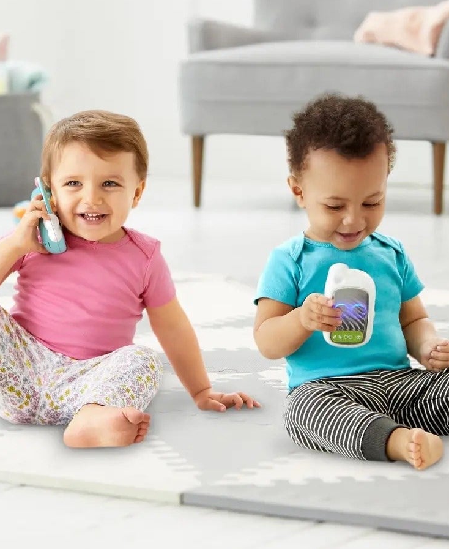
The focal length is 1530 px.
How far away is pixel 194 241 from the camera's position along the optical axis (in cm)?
398

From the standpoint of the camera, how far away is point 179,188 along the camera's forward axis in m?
6.05

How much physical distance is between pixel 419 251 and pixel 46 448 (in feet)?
7.04

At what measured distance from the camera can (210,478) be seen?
4.94 ft

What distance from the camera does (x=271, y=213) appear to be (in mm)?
4888

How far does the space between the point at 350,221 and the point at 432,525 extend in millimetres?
460

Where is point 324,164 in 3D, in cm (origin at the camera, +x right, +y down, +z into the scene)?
(11, -12, 169)

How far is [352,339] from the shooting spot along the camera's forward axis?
1.70 meters

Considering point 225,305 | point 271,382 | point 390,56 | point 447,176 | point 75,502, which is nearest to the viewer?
point 75,502

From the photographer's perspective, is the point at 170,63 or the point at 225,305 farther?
the point at 170,63

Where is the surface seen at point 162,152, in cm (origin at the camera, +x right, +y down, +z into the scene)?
(-27, -53, 661)

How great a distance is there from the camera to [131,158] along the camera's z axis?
189 cm

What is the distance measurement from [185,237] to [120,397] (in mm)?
2379

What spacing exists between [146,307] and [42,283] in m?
0.14

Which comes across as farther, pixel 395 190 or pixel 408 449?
pixel 395 190

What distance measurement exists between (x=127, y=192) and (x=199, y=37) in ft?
9.99

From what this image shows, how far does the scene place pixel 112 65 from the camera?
6630 millimetres

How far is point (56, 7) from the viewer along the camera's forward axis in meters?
6.62

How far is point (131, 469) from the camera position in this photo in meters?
1.55

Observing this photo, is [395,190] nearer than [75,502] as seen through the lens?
No

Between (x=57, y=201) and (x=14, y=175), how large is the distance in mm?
3216

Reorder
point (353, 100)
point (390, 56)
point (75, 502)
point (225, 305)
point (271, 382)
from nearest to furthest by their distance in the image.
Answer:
1. point (75, 502)
2. point (353, 100)
3. point (271, 382)
4. point (225, 305)
5. point (390, 56)

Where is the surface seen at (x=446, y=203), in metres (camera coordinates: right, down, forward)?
(0.76, -0.24, 5.23)
